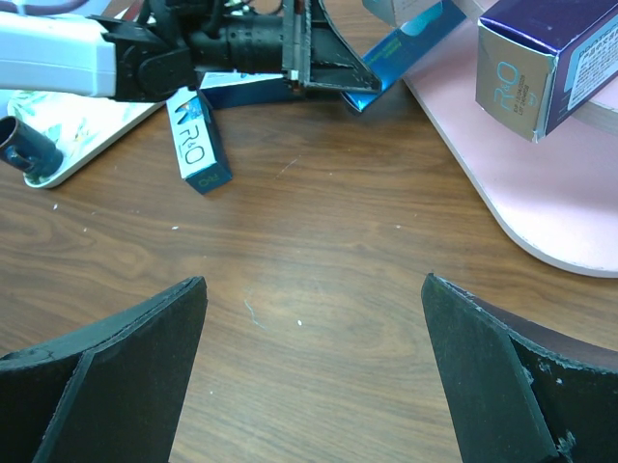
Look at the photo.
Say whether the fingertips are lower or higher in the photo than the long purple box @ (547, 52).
Lower

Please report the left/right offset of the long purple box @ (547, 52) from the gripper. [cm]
8.9 centimetres right

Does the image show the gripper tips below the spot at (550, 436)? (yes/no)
No

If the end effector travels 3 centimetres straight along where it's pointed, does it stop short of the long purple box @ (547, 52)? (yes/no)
Yes

